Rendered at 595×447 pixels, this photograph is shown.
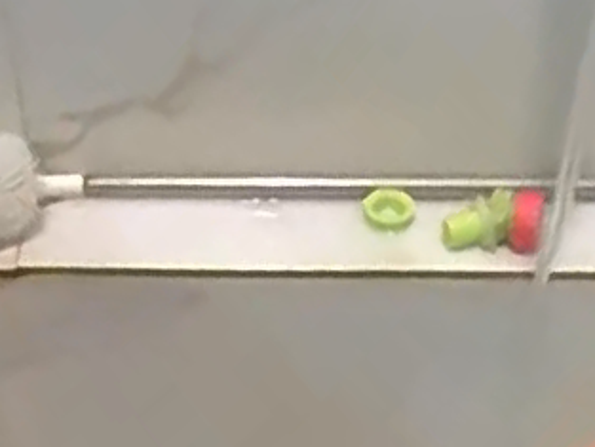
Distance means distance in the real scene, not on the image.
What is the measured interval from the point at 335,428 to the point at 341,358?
9.4cm

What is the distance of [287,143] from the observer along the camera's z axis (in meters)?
0.788

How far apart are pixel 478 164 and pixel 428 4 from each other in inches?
4.99

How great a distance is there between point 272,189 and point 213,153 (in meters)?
0.051

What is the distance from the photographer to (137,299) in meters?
0.774

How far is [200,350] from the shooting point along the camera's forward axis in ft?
2.707

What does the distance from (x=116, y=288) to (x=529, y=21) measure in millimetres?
336

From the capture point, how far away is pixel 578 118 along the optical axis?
0.774 m

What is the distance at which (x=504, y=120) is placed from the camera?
772 millimetres

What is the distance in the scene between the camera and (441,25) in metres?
0.736

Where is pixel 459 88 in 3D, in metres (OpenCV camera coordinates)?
(0.111, -0.093, 0.762)

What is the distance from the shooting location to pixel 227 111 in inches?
30.27

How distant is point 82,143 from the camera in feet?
2.570

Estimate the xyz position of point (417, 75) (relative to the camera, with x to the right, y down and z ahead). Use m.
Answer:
(0.082, -0.102, 0.757)

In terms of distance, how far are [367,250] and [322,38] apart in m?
0.149

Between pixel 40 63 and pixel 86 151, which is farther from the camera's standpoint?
pixel 40 63

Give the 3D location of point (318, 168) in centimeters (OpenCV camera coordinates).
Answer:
(1.5, -4.0, 79.9)

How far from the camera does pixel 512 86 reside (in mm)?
760

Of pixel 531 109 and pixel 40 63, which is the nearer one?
pixel 531 109

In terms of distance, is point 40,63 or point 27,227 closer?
point 27,227

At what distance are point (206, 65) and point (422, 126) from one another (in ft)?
0.524
